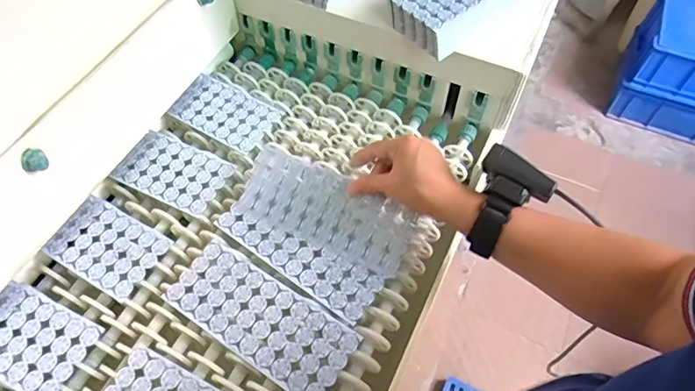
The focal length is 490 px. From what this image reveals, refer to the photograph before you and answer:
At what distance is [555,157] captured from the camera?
73.43 inches

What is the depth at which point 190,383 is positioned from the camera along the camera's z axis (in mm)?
471

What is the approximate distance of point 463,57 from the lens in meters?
0.59

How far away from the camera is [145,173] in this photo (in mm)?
609

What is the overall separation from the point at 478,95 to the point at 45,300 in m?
0.56

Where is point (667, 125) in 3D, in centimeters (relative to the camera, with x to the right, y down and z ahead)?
(111.4, -24.3, 171.1)

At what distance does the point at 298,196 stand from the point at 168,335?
0.665 ft

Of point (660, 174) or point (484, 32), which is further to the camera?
point (660, 174)

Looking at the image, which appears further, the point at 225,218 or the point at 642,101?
the point at 642,101

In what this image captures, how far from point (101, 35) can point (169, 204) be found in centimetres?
24.0

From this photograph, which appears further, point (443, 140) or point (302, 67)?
point (302, 67)

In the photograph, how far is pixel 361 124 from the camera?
67.7 centimetres

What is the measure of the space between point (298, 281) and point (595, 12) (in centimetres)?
210.1

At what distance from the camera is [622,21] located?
1.92 m

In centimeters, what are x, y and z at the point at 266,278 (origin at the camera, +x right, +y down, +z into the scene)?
(-8.7, 8.9, 52.9)

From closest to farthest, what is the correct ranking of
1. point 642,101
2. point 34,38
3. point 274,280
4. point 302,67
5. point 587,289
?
point 587,289 < point 274,280 < point 34,38 < point 302,67 < point 642,101

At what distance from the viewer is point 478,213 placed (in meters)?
0.47

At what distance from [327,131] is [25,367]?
42.6cm

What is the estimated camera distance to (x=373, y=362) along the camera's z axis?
0.49 m

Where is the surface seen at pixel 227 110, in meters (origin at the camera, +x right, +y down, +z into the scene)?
(-0.161, -0.114, 0.662)

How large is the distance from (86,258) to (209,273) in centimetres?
14.1

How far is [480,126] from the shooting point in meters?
0.67

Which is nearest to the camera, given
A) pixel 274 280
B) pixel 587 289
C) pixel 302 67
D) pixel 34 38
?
pixel 587 289
